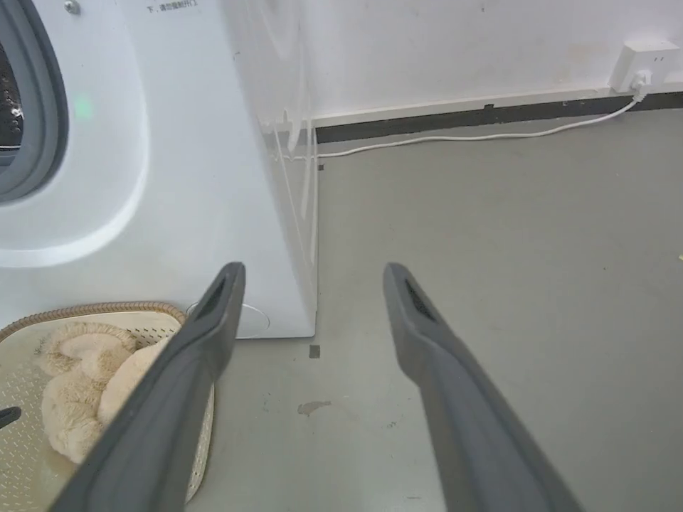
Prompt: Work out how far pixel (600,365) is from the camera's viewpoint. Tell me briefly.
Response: Around 49.4 cm.

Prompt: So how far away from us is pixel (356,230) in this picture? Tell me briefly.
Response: Somewhere near 68.0 cm.

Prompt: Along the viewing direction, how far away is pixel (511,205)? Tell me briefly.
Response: Estimated at 68.8 cm.

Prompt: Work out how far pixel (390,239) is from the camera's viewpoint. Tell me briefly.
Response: About 66.0 cm.

